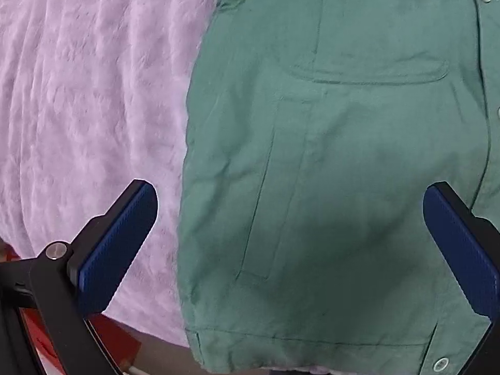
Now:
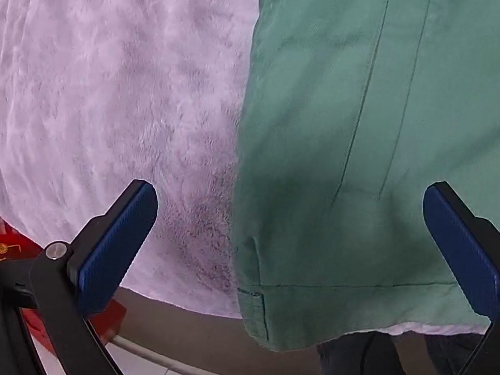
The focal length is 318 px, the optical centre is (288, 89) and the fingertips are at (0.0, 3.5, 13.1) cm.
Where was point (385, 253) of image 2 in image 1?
[276, 316]
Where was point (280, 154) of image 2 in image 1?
[198, 248]
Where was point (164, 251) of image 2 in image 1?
[142, 299]
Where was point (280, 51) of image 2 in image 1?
[193, 184]
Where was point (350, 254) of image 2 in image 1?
[251, 314]
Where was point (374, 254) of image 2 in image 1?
[268, 316]
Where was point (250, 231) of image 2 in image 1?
[186, 292]
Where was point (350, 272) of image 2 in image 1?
[251, 326]
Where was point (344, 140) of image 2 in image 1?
[241, 241]
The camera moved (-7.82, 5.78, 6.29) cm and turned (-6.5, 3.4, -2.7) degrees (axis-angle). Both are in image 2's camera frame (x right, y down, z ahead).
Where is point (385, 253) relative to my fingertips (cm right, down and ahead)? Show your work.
In image 1: (276, 316)
Lens distortion: too large to triangulate
Depth ≈ 14.3 cm
Right of the camera ≈ 5.0 cm
Down from the camera ≈ 8.4 cm
Offset = (right, down, depth) − fingertips = (5.0, 8.4, 14.3) − (0.0, 3.5, 13.1) = (5.0, 4.9, 1.2) cm
Between the fingers? no
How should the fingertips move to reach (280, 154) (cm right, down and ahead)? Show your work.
In image 1: (198, 248)
Lens distortion: too large to triangulate
Depth ≈ 15.1 cm
Right of the camera = (x − centre x) × depth ÷ focal length = (280 − 288) × 15.1 ÷ 318 = -0.4 cm
Down from the camera = (y − centre y) × depth ÷ focal length = (154 − 89) × 15.1 ÷ 318 = 3.1 cm
Offset = (right, down, depth) − fingertips = (-0.4, 3.1, 15.1) − (0.0, 3.5, 13.1) = (-0.4, -0.4, 2.0) cm
Between the fingers? no
